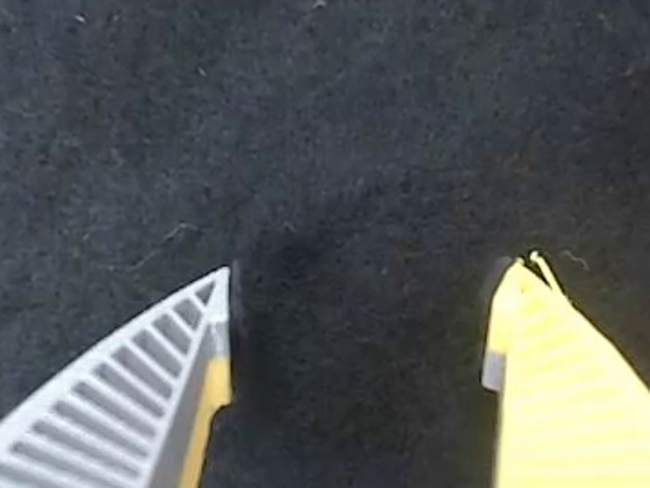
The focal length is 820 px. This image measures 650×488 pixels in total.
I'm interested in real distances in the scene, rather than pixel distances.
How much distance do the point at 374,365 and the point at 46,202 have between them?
0.190ft

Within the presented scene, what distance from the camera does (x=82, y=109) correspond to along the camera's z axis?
12.5 centimetres

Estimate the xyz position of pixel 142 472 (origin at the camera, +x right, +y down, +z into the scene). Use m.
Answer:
(-0.019, 0.023, 0.086)

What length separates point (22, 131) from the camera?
12.5 centimetres

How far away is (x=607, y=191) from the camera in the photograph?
0.133m

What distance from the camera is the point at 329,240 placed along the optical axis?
13.1cm

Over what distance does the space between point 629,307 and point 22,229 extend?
97mm

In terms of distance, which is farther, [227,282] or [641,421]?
[227,282]

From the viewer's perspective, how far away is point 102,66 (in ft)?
0.409

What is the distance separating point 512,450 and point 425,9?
69mm

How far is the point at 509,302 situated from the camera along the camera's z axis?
0.121 meters

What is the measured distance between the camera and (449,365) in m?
0.136

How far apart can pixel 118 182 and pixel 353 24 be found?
0.044 m

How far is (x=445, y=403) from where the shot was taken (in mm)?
137

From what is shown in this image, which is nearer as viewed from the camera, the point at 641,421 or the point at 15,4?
the point at 641,421

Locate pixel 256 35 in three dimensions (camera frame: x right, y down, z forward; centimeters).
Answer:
(-1.1, -3.2, 12.6)

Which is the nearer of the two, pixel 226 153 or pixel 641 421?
pixel 641 421

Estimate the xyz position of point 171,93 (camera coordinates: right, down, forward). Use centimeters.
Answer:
(-2.4, -2.3, 12.6)

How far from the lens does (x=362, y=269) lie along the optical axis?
13.2 cm

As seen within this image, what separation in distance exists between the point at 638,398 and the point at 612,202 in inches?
1.77

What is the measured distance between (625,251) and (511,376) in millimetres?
43
